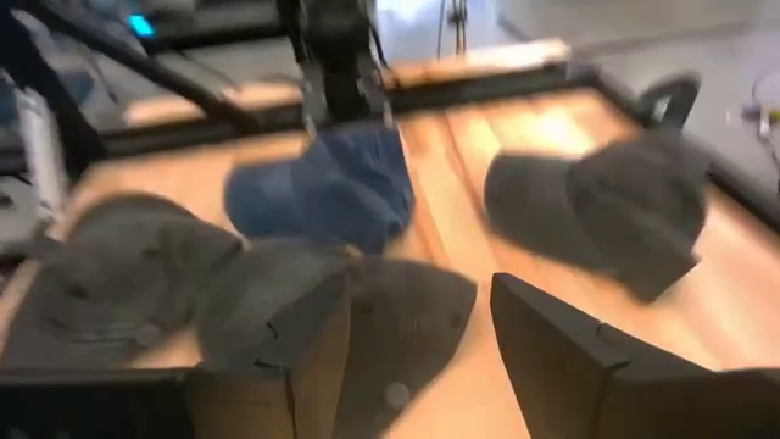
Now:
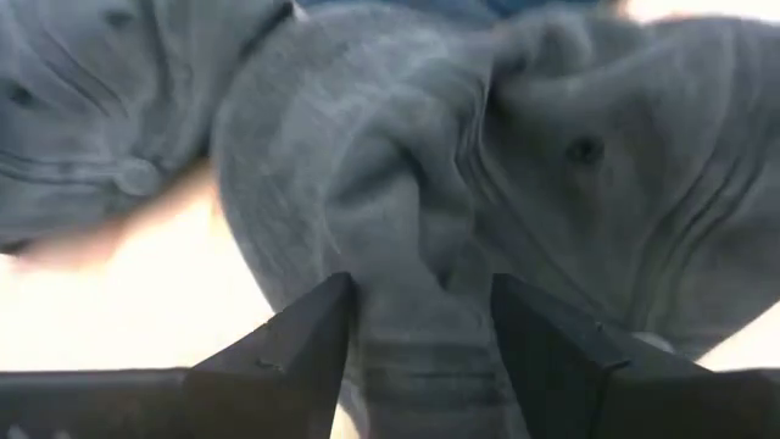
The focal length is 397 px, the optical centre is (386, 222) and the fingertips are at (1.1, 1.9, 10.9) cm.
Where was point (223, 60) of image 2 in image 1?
[205, 272]
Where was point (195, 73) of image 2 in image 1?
[190, 279]
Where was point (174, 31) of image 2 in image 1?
[181, 258]
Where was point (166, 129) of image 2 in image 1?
[170, 309]
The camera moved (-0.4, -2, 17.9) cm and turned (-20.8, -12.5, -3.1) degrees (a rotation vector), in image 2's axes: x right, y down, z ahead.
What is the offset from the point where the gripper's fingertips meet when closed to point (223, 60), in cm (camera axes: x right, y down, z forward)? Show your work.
In image 1: (205, 272)
Lens distortion: small
Corrected for the turn = (205, 272) rotated by (20.8, 12.5, 3.1) degrees = (301, 120)
Disparity in x = 301 - 223 = 78 px
Pixels from centre = 301 - 386 = -85 px
Depth = (focal length * move right - pixels from centre * move ahead) / disparity = (397 * (-0.4) - (-85) * 17.9) / 78 = (-158.8 - (-1521.5)) / 78 = 1362.7 / 78 = 17.5 cm
Right of the camera = (x - centre x) * depth / focal length = (223 - 386) * 17.5 / 397 = -7.2 cm
Down from the camera = (y - centre y) * depth / focal length = (60 - 222) * 17.5 / 397 = -7.1 cm
From the fingertips = (right, down, depth) - fingertips = (-7.2, -7.1, 17.5) - (1.1, 1.9, 10.9) = (-8.3, -9.0, 6.6) cm
Between the fingers? no
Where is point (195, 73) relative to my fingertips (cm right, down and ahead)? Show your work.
In image 1: (190, 279)
Lens distortion: small
Corrected for the turn = (190, 279) rotated by (20.8, 12.5, 3.1) degrees = (288, 126)
Disparity in x = 288 - 195 = 93 px
Pixels from centre = 288 - 386 = -98 px
Depth = (focal length * move right - pixels from centre * move ahead) / disparity = (397 * (-0.4) - (-98) * 17.9) / 93 = (-158.8 - (-1754.2)) / 93 = 1595.4 / 93 = 17.2 cm
Right of the camera = (x - centre x) * depth / focal length = (195 - 386) * 17.2 / 397 = -8.3 cm
Down from the camera = (y - centre y) * depth / focal length = (73 - 222) * 17.2 / 397 = -6.5 cm
From the fingertips = (right, down, depth) - fingertips = (-8.3, -6.5, 17.2) - (1.1, 1.9, 10.9) = (-9.4, -8.4, 6.3) cm
Between the fingers? no
